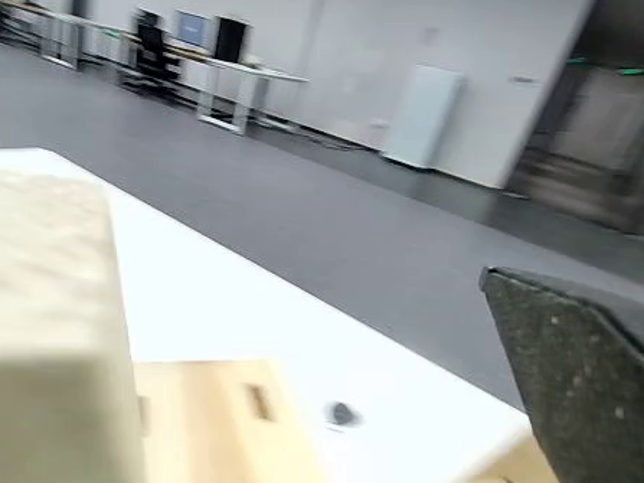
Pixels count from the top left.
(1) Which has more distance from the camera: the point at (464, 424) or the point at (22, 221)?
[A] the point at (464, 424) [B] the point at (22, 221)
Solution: [A] the point at (464, 424)
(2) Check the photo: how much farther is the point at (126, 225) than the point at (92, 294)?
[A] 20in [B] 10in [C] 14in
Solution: [A] 20in
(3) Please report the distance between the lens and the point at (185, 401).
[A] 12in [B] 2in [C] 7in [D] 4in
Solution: [A] 12in
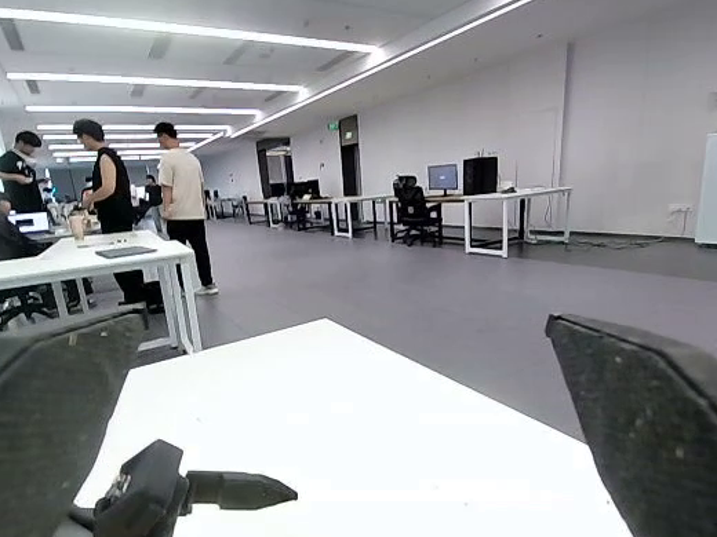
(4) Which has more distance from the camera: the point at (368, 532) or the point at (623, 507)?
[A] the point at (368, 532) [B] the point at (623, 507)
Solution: [A] the point at (368, 532)
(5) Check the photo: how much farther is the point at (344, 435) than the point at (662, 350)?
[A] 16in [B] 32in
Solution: [A] 16in
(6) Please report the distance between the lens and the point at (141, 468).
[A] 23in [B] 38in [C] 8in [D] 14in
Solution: [C] 8in
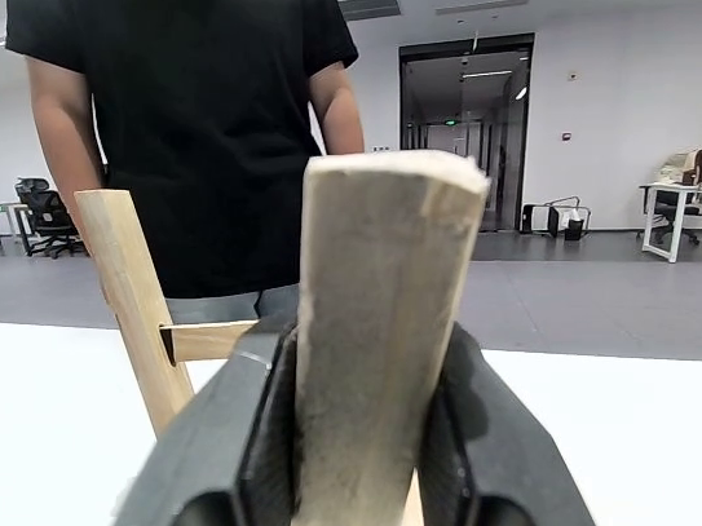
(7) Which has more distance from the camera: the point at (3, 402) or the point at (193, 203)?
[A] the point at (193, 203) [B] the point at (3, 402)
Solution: [A] the point at (193, 203)
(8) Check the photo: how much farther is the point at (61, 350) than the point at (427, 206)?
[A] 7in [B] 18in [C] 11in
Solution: [B] 18in
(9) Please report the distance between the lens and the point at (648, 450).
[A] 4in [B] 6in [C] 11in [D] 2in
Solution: [C] 11in
